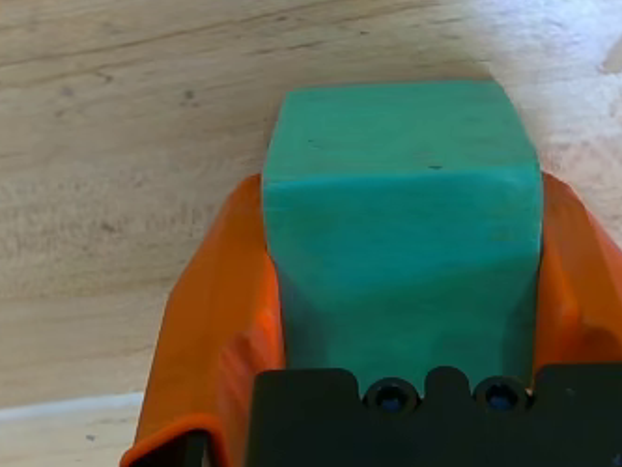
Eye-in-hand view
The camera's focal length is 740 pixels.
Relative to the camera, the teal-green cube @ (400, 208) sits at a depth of 4 in.
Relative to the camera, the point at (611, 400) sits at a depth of 3 in.
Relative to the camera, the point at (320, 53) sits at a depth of 5 in.
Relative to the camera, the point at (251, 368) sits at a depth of 4 in.
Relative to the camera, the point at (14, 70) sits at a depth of 6 in.
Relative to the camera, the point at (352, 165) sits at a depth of 4 in.
